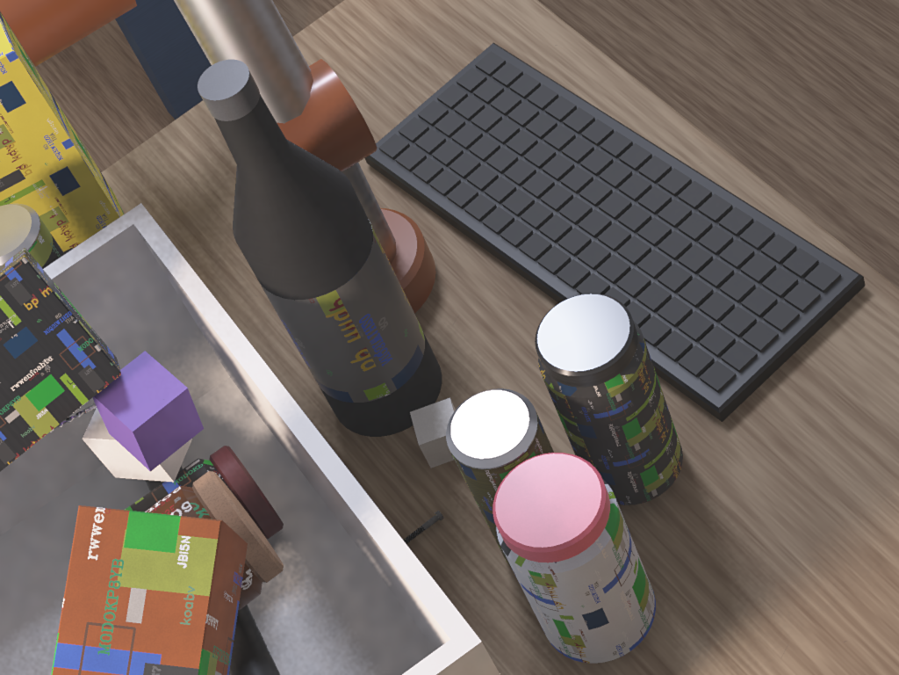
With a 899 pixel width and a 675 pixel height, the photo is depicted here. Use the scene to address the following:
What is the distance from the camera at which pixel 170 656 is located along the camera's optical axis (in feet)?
3.360

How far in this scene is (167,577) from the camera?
1.035 meters

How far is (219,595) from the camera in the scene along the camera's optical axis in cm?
105.0

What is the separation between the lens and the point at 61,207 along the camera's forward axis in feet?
4.706

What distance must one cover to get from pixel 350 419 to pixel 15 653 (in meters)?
0.259

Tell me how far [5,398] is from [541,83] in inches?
18.72

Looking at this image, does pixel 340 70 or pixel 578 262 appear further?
pixel 340 70

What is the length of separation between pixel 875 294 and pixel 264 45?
0.410m

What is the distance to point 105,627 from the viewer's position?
1030 millimetres

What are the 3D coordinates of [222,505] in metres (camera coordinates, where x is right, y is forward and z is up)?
(-0.126, 1.138, -0.093)

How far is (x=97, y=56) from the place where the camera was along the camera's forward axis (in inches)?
116.82

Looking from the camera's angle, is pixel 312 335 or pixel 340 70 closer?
pixel 312 335

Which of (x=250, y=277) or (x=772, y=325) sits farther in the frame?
(x=250, y=277)

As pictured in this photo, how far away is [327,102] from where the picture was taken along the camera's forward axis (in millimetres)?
1253

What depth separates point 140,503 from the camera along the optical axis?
1.264 meters

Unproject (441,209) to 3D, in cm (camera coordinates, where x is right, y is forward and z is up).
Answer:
(-0.6, 141.2, 8.8)

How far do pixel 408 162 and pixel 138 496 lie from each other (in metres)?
0.302

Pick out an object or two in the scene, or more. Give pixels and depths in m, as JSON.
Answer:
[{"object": "cube", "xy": [148, 411], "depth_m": 1.191}]
